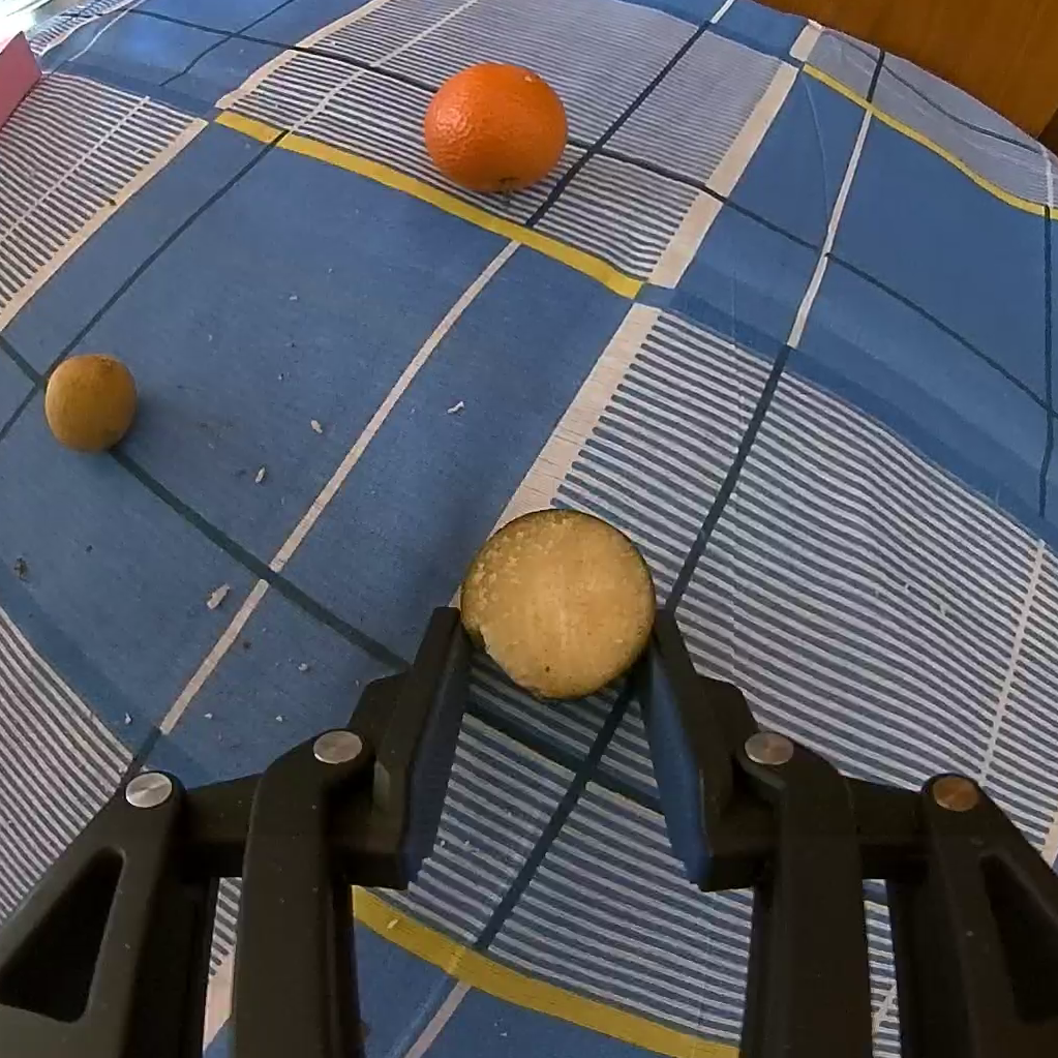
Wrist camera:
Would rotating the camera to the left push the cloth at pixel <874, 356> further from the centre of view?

yes

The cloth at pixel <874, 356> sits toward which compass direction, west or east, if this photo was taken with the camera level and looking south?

west

